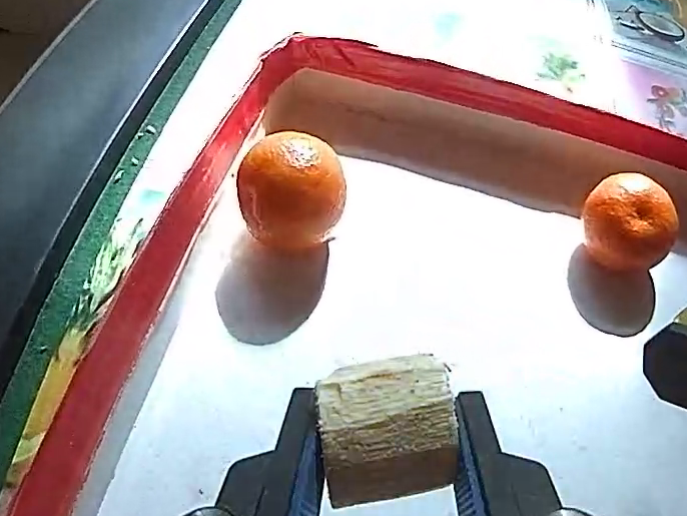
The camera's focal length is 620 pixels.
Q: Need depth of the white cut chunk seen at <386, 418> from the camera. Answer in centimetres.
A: 10.6 centimetres.
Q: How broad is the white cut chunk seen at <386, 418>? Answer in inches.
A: 1.0 inches.
